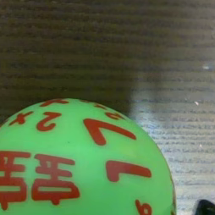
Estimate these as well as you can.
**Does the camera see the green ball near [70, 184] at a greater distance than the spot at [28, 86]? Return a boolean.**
false

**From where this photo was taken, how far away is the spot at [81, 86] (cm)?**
roughly 11.2cm

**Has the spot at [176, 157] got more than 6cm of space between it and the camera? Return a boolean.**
true

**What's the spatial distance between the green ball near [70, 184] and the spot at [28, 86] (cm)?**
roughly 5.7cm

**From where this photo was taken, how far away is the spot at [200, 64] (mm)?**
roughly 120mm

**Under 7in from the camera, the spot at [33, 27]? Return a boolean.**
true

